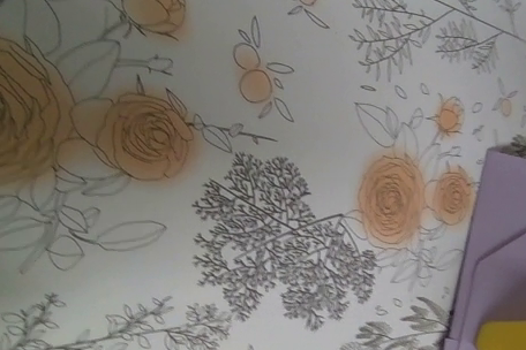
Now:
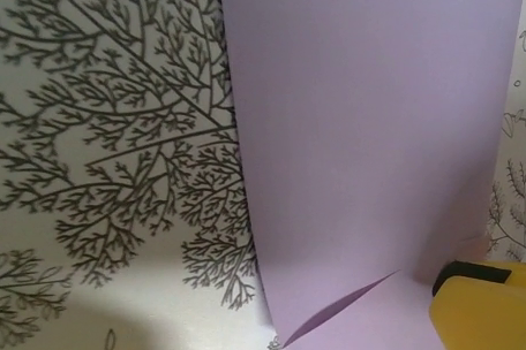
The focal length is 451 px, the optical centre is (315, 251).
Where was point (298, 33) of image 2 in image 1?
[327, 173]
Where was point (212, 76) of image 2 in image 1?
[286, 205]
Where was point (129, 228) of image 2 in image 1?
[255, 288]
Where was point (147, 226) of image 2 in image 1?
[263, 286]
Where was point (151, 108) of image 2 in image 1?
[260, 227]
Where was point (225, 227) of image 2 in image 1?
[302, 282]
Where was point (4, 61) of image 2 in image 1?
[201, 220]
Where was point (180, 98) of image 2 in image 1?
[272, 219]
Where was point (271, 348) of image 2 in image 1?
out of view
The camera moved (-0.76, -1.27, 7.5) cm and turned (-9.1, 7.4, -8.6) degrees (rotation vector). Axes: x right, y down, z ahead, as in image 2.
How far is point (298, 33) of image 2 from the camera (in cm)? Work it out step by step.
Match in image 1: (327, 173)
Lens distortion: small
With the camera's turn undone = (327, 173) rotated by (9.1, -7.4, 8.6) degrees = (286, 95)
Parallax in y = 95 - 33 = 62 px
Pixels from centre = 95 - 251 = -156 px
Depth = (focal length × move down - pixels from centre × move ahead) / parallax = (451 × (-1.27) - (-156) × 7.5) / 62 = (-572.77 - (-1170)) / 62 = 597.23 / 62 = 9.6 cm
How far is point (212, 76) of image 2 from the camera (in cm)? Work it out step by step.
Match in image 1: (286, 205)
Lens distortion: small
With the camera's turn undone = (286, 205) rotated by (9.1, -7.4, 8.6) degrees = (238, 121)
Parallax in y = 121 - 76 = 45 px
Pixels from centre = 121 - 251 = -130 px
Depth = (focal length × move down - pixels from centre × move ahead) / parallax = (451 × (-1.27) - (-130) × 7.5) / 45 = (-572.77 - (-975)) / 45 = 402.23 / 45 = 8.9 cm
